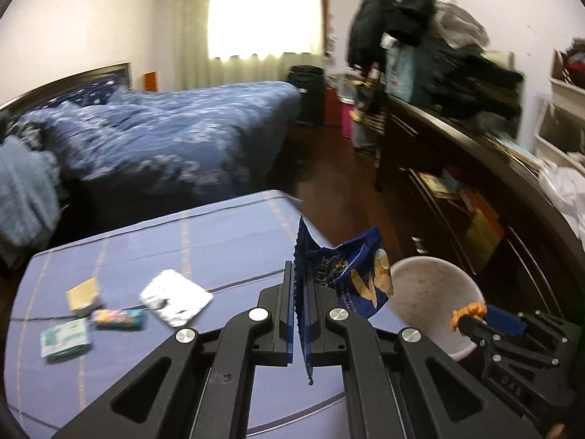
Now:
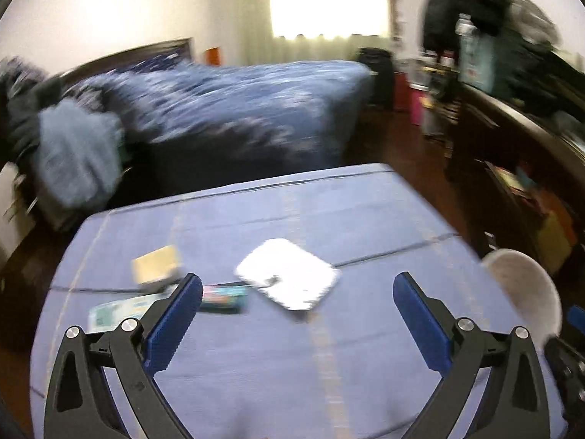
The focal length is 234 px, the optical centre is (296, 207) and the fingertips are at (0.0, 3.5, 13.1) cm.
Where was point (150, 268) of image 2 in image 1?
[78, 297]
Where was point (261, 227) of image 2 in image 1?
[163, 259]
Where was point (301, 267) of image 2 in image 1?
[183, 293]
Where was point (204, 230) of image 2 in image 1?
[120, 264]
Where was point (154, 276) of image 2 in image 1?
[81, 303]
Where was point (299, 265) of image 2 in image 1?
[182, 291]
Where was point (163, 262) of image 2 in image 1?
[87, 292]
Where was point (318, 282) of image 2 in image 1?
[194, 304]
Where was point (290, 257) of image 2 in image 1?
[176, 285]
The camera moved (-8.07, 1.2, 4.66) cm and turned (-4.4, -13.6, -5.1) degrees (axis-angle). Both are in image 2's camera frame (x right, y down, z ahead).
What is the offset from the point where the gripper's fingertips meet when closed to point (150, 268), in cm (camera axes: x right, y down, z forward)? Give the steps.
Same point in image 1: (78, 297)
Lens distortion: too large to triangulate
Estimated depth: about 20.2 cm
Right of the camera: about -15.0 cm
Down from the camera: about 6.2 cm
From the fingertips = (right, down, depth) - fingertips = (-15.0, 6.2, 20.2) - (0.0, 3.5, 13.1) = (-15.0, 2.7, 7.1) cm
Would closing now pinch that exact spot? no
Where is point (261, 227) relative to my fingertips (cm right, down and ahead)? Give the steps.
Same point in image 1: (163, 259)
Lens distortion: too large to triangulate
Estimated depth: about 28.0 cm
Right of the camera = (x - centre x) * depth / focal length = (261 - 296) * 28.0 / 234 = -4.2 cm
Down from the camera = (y - centre y) * depth / focal length = (227 - 207) * 28.0 / 234 = 2.4 cm
From the fingertips = (right, down, depth) - fingertips = (-4.2, 2.4, 28.0) - (0.0, 3.5, 13.1) = (-4.2, -1.1, 14.9) cm
Would closing now pinch that exact spot? no
